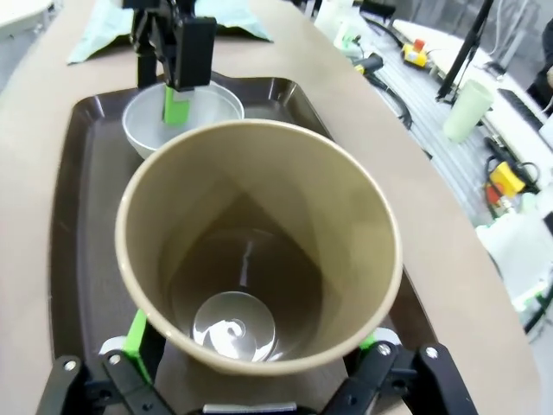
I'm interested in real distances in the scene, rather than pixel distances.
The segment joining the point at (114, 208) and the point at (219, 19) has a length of 449 millimeters.
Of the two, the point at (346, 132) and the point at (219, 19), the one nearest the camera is the point at (346, 132).
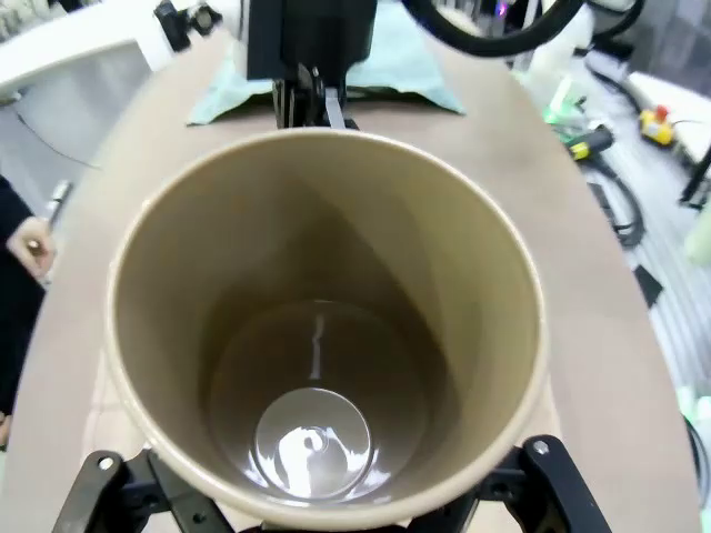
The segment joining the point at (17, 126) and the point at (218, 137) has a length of 1544 millimeters.
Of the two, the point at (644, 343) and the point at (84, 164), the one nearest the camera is the point at (644, 343).
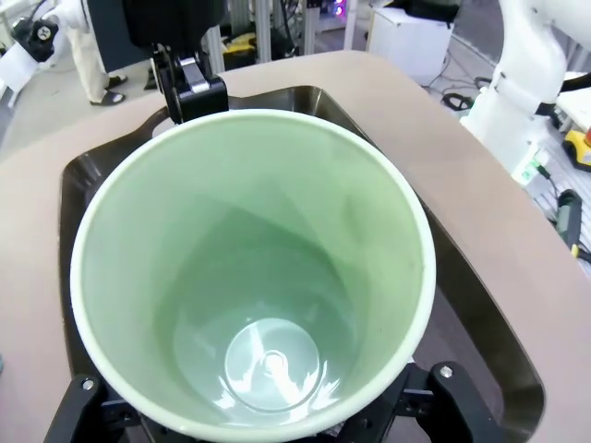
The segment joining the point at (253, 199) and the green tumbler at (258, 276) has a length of 47 millimeters.
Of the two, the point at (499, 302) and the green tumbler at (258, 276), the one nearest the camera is the green tumbler at (258, 276).
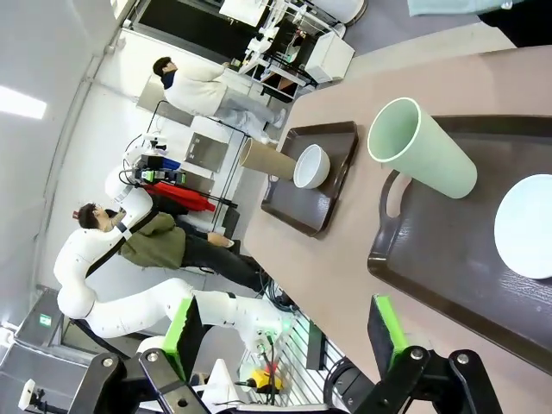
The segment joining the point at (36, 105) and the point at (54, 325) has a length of 2889 millimeters.
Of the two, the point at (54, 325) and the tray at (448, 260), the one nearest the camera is the tray at (448, 260).
